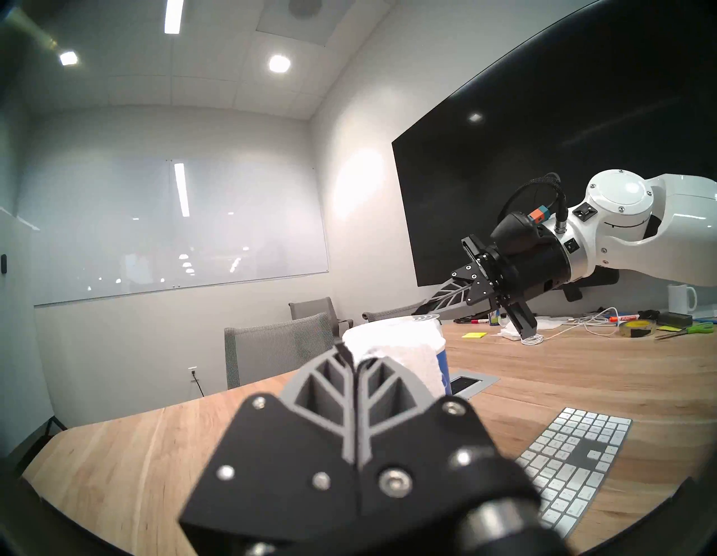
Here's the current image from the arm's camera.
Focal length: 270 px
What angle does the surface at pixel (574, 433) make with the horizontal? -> ~3°.
